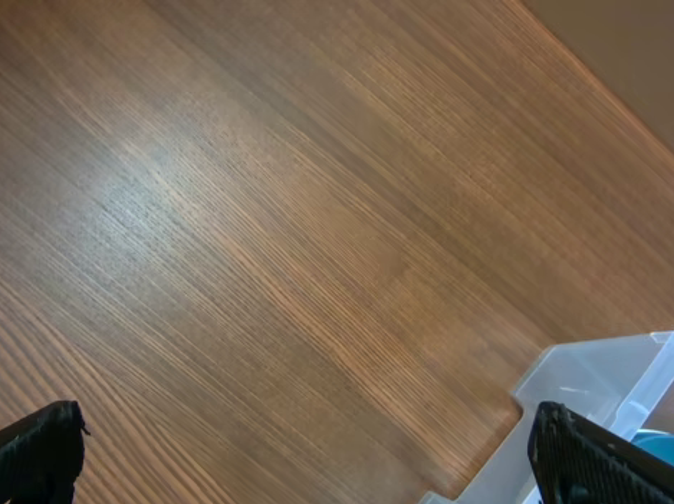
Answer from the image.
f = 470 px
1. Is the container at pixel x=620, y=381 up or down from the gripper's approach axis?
down
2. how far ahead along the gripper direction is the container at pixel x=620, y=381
15.4 cm
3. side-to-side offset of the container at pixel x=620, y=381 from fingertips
19.3 cm right
